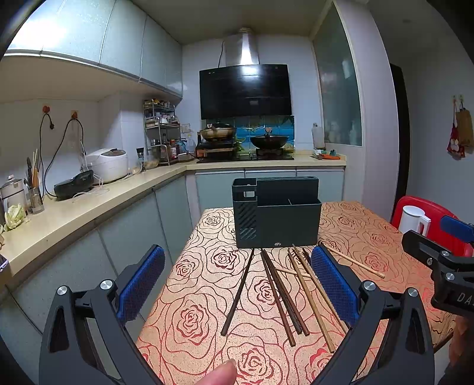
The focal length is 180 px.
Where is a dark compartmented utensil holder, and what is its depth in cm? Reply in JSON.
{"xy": [275, 211], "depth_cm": 40.9}
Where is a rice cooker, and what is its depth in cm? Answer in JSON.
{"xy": [109, 163], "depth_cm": 88.4}
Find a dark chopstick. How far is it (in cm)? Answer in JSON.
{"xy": [246, 272], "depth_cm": 36.0}
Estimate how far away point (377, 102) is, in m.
0.752
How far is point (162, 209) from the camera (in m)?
0.993
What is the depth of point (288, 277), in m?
0.333
